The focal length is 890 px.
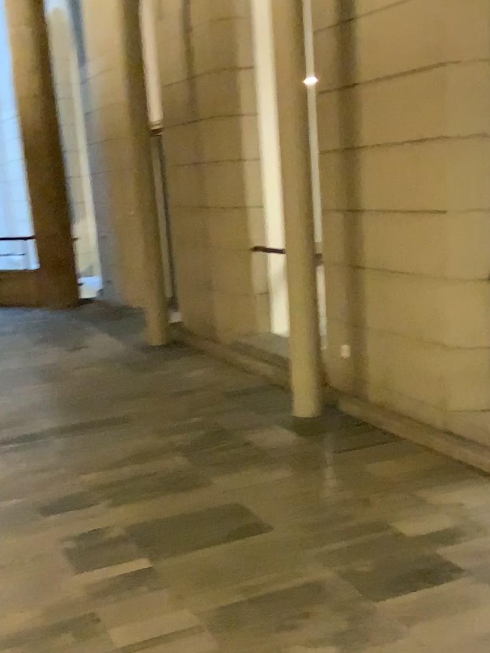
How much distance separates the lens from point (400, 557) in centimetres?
356

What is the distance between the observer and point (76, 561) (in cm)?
373

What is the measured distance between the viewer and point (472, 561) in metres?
3.47

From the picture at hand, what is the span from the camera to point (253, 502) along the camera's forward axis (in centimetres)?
426

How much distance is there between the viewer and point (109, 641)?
305 centimetres

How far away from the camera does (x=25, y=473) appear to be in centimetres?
489

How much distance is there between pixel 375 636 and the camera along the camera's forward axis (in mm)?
2949
